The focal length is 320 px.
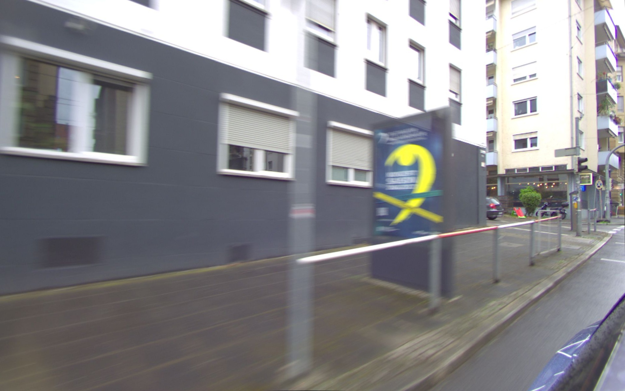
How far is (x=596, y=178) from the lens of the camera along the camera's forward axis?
25.6 metres

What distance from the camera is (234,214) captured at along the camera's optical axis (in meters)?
6.50

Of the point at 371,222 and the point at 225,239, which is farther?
the point at 225,239

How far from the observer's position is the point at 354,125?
28.4 ft

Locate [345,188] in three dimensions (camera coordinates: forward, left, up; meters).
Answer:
(8.46, -0.97, 0.07)

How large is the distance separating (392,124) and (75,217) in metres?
5.11

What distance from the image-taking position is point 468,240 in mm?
9308

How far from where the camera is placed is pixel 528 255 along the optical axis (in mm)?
7497

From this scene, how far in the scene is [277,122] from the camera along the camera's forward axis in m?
7.26

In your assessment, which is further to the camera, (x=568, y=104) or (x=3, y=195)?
(x=568, y=104)

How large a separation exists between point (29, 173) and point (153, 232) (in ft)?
6.06

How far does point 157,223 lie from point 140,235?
0.32 m

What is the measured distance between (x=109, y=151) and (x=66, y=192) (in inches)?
33.9

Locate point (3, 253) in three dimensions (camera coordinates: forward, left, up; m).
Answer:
(4.37, 4.12, -0.81)

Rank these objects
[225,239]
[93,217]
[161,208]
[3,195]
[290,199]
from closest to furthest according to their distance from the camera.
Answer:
[3,195], [93,217], [161,208], [225,239], [290,199]

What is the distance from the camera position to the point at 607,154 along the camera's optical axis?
25272mm

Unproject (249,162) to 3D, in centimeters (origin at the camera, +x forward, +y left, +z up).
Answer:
(980, 178, 86)

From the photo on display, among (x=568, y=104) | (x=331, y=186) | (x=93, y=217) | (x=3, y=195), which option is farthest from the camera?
(x=568, y=104)

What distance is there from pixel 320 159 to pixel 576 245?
7.67 meters

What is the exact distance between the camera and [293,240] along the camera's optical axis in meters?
7.37

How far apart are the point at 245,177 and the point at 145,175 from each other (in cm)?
190

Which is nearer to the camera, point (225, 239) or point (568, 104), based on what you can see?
point (225, 239)

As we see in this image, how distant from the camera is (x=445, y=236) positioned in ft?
33.0
